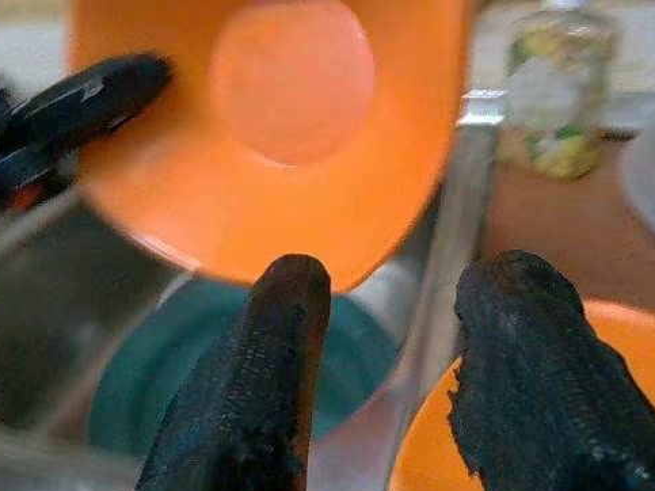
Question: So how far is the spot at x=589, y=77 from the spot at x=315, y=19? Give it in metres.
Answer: around 0.24 m

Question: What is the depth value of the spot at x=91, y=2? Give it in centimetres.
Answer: around 29 cm

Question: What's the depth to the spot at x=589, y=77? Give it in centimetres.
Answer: around 40 cm

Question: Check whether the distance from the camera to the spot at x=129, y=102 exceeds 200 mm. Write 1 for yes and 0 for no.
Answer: 1

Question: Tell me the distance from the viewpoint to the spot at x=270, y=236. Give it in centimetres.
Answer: around 29 cm

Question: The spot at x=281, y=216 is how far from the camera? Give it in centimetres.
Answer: around 29 cm

